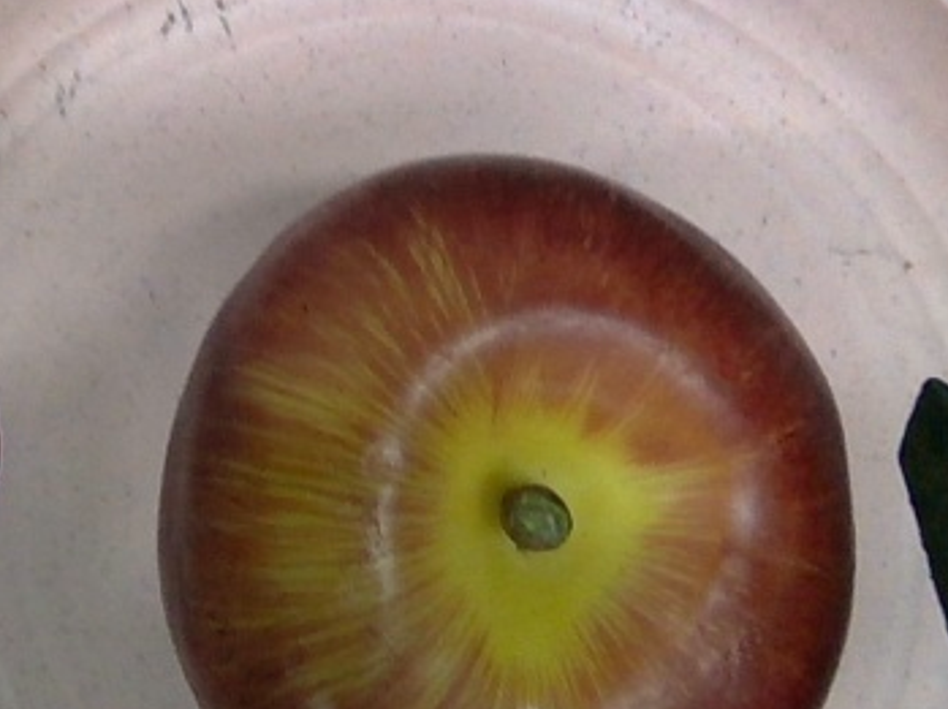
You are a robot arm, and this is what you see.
camera to the apple distance pls ~10.2 cm.
Determine the vertical component, in the gripper camera image, of the apple's offset from the gripper's pointing line. Down 0.8 cm.
Estimate the left/right move needed to align the gripper with the apple. Right 0.6 cm.
